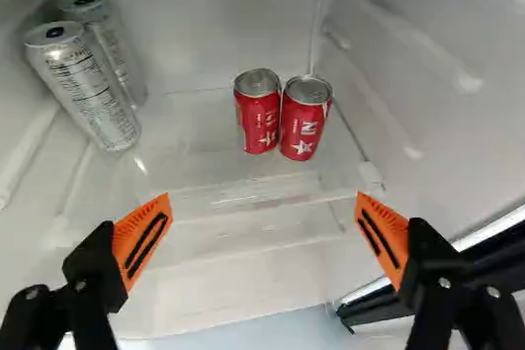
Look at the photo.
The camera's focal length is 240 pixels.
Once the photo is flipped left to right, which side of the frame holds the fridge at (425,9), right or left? left
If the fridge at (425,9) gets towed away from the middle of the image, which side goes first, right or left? right
